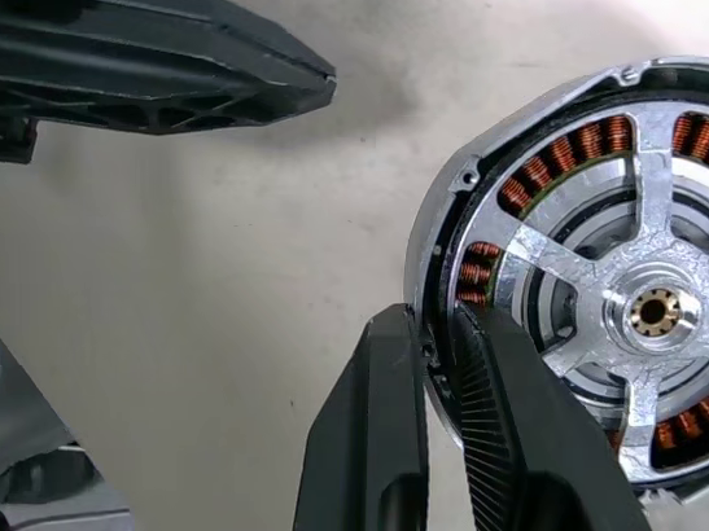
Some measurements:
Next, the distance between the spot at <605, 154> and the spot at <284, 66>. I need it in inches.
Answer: Roughly 2.6 inches in a straight line.
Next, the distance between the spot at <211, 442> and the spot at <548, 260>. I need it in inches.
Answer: Roughly 4.1 inches in a straight line.
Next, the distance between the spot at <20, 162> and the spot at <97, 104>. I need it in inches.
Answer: Roughly 1.5 inches in a straight line.
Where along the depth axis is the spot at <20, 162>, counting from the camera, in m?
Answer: Approximately 0.124 metres.
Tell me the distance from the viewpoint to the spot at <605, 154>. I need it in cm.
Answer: Approximately 8.9 centimetres.
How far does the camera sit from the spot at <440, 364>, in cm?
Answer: 9.5 centimetres from the camera.
